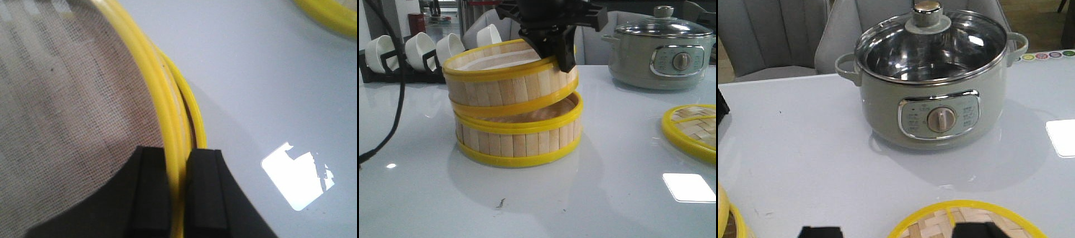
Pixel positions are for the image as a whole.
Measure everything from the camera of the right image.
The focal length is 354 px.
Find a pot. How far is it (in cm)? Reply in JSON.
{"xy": [939, 83], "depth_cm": 48.2}
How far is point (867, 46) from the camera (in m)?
0.587
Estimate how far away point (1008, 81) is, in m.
0.711
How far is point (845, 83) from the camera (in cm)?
77.6
